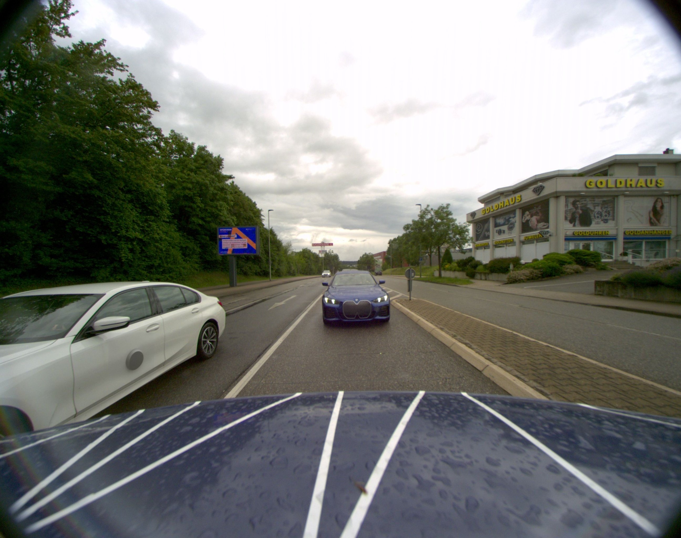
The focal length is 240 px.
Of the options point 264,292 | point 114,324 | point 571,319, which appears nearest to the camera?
point 114,324

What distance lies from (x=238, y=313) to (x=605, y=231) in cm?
3624

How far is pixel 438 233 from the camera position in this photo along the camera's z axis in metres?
25.6

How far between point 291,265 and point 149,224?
44137 millimetres

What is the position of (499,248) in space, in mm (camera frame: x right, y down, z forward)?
(23123, -3311, 34981)

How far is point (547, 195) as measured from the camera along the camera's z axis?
26.0 meters

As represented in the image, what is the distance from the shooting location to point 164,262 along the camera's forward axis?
19.9m

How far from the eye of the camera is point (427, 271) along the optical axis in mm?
49179

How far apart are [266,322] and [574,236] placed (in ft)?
109

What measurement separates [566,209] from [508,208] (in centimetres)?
698

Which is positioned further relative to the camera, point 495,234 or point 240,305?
point 495,234

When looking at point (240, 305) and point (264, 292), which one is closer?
point (240, 305)

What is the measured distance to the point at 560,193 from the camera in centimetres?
2493

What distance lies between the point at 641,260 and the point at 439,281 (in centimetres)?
1839

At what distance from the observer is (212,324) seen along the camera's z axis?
4.46 metres

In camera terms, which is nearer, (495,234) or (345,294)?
(345,294)

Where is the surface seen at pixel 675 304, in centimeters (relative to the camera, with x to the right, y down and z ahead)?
(1226, 122, 879)

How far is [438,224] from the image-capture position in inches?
975

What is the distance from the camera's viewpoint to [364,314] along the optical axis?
6.00 m

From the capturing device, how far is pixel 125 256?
14659 millimetres

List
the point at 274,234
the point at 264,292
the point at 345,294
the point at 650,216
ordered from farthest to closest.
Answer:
the point at 274,234
the point at 650,216
the point at 264,292
the point at 345,294

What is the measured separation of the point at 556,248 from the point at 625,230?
747cm

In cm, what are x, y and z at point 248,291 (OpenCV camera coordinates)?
(-733, 159, 1887)
